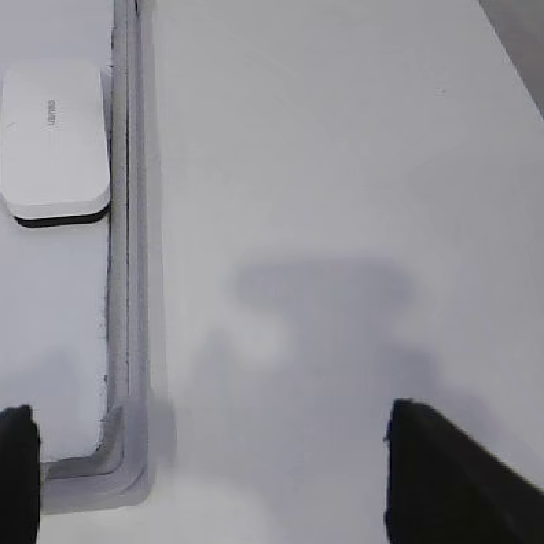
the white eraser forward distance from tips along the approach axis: 33.2 centimetres
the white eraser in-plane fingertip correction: left 9.3 centimetres / up 0.2 centimetres
